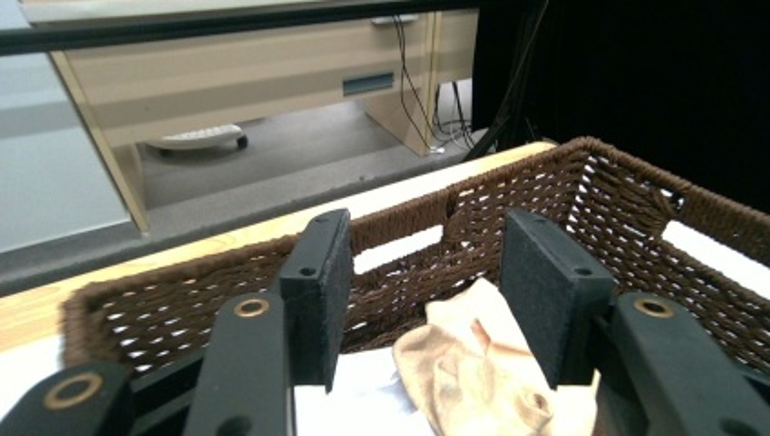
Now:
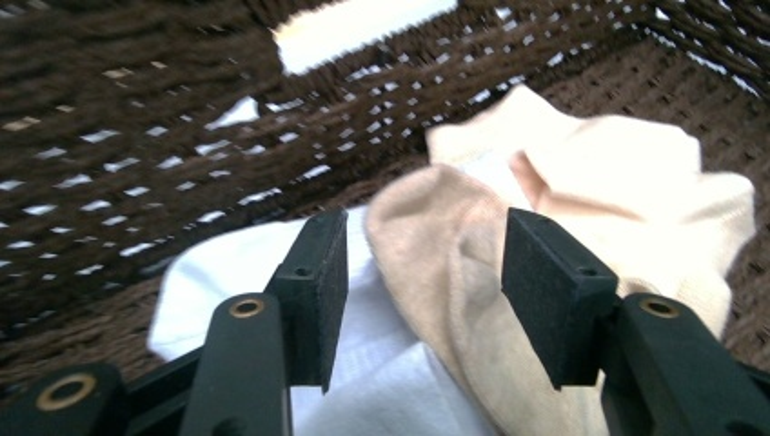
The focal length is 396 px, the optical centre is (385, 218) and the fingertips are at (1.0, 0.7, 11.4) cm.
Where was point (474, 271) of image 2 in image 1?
[445, 376]
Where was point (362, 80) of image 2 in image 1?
[391, 277]
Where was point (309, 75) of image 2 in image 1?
[365, 275]
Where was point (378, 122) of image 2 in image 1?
[398, 298]
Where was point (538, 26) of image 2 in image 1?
[487, 248]
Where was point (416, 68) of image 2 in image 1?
[420, 271]
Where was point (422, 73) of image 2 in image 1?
[422, 273]
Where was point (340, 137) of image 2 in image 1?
[376, 306]
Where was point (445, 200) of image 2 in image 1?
[434, 344]
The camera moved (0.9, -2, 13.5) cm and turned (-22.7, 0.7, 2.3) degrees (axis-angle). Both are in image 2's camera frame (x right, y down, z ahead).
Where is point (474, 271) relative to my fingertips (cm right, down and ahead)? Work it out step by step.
In image 1: (445, 376)
Lens distortion: small
With the camera's turn undone = (445, 376) rotated by (22.7, -0.7, -2.3) degrees = (439, 209)
Parallax in y = 209 - 271 = -62 px
Pixels from centre = 209 - 218 = -9 px
Depth = (focal length * move down - pixels from centre * move ahead) / parallax = (396 * (-2) - (-9) * 13.5) / (-62) = (-792 - (-121.5)) / (-62) = -670.5 / (-62) = 10.8 cm
Right of the camera = (x - centre x) * depth / focal length = (474 - 385) * 10.8 / 396 = 2.4 cm
Down from the camera = (y - centre y) * depth / focal length = (271 - 218) * 10.8 / 396 = 1.4 cm
Offset = (right, down, depth) - fingertips = (2.4, 1.4, 10.8) - (1.0, 0.7, 11.4) = (1.4, 0.7, -0.6) cm
Would the fingertips close on that exact spot? yes
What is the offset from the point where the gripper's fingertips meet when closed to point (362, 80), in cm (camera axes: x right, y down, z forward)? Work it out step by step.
In image 1: (391, 277)
Lens distortion: small
With the camera's turn undone = (391, 277) rotated by (22.7, -0.7, -2.3) degrees = (385, 117)
Parallax in y = 117 - 80 = 37 px
Pixels from centre = 117 - 218 = -101 px
Depth = (focal length * move down - pixels from centre * move ahead) / parallax = (396 * (-2) - (-101) * 13.5) / 37 = (-792 - (-1363.5)) / 37 = 571.5 / 37 = 15.4 cm
Right of the camera = (x - centre x) * depth / focal length = (362 - 385) * 15.4 / 396 = -0.9 cm
Down from the camera = (y - centre y) * depth / focal length = (80 - 218) * 15.4 / 396 = -5.4 cm
Offset = (right, down, depth) - fingertips = (-0.9, -5.4, 15.4) - (1.0, 0.7, 11.4) = (-1.9, -6.1, 4.0) cm
Would the fingertips close on that exact spot? no
